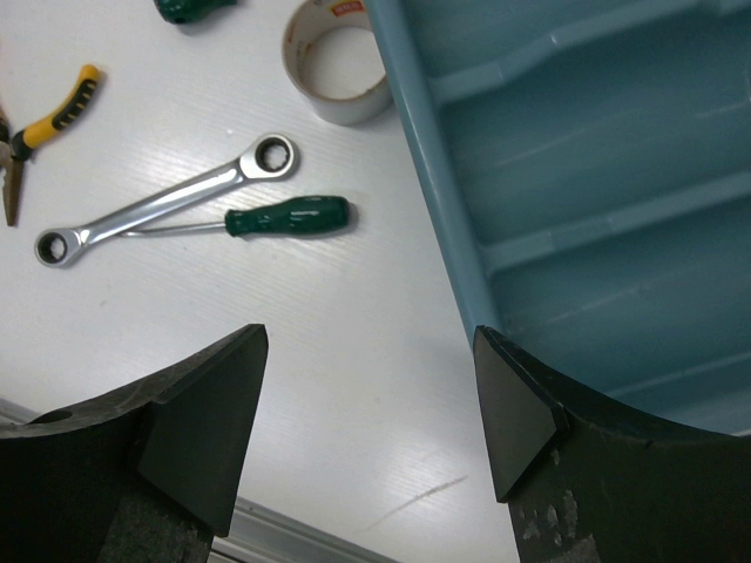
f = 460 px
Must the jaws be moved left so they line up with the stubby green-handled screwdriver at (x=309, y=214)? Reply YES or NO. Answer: YES.
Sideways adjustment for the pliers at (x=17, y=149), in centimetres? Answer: 29.8 left
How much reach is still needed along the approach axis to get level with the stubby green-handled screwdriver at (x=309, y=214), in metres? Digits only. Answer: 0.178
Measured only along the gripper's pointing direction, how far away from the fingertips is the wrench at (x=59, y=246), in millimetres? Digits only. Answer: 184
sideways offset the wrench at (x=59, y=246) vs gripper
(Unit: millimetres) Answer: 271 left
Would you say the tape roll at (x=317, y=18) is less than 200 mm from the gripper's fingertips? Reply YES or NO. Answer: NO.
